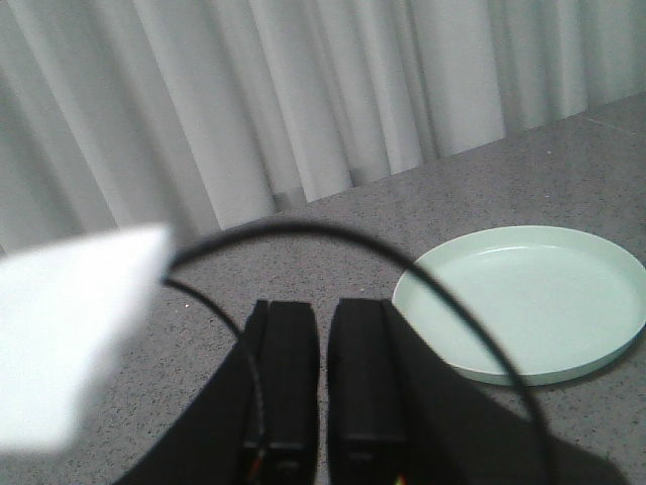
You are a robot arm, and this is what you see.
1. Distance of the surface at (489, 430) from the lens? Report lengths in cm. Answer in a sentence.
Looking through the camera, the surface at (489, 430) is about 6.9 centimetres away.
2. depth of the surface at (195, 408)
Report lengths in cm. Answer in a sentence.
Measured from the camera, the surface at (195, 408) is 7.5 centimetres away.
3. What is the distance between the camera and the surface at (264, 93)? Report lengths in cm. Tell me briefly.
The depth of the surface at (264, 93) is 67.8 centimetres.
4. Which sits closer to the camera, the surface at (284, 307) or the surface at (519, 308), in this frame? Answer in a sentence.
In the depth comparison of the surface at (284, 307) and the surface at (519, 308), the closer one is the surface at (284, 307).
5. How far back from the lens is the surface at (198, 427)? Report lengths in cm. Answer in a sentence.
The z-distance from the camera to the surface at (198, 427) is 7.0 centimetres.
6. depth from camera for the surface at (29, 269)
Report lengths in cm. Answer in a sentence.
From the lens, the surface at (29, 269) is about 11.4 centimetres away.
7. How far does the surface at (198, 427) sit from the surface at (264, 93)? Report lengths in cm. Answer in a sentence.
A straight line from the surface at (264, 93) to the surface at (198, 427) would be 64.4 centimetres long.
